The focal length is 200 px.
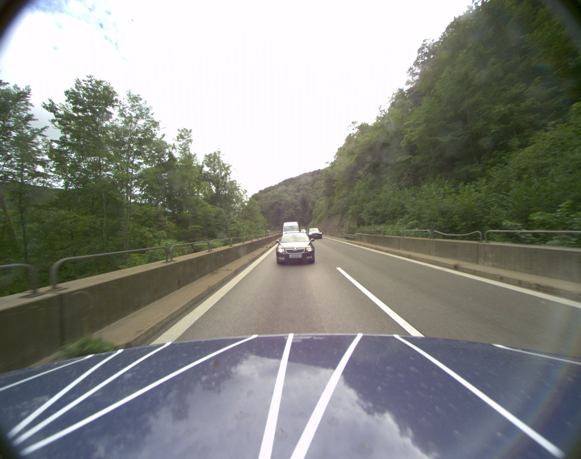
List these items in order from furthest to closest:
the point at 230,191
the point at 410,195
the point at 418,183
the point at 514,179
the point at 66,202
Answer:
the point at 230,191
the point at 66,202
the point at 418,183
the point at 410,195
the point at 514,179

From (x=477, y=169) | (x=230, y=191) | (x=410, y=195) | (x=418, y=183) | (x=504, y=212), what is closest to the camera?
(x=504, y=212)

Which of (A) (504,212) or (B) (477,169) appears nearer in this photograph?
(A) (504,212)

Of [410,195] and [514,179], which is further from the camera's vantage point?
[410,195]

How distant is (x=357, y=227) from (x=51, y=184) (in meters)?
36.7

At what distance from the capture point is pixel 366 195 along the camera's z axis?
2570 centimetres

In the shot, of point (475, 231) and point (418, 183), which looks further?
point (418, 183)

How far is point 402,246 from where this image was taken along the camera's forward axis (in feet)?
37.2

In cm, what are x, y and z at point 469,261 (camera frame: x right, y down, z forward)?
(606, 100, 695)

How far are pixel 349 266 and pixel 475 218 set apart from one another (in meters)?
7.42

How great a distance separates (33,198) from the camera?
23865 millimetres

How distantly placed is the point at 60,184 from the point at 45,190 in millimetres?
4617

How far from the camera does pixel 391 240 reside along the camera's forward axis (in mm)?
12576

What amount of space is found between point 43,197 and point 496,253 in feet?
128

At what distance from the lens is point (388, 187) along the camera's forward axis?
2142 centimetres

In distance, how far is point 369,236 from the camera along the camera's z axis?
16396mm

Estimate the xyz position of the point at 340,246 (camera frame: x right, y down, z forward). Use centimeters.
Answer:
(415, 125, 1745)

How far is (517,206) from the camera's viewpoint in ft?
28.6

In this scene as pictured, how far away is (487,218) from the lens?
33.1ft

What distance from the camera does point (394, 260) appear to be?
31.8ft

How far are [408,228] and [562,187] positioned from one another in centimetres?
875

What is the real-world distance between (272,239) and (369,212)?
12.2 m

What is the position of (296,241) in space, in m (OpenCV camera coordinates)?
(0.28, 0.59, 12.28)
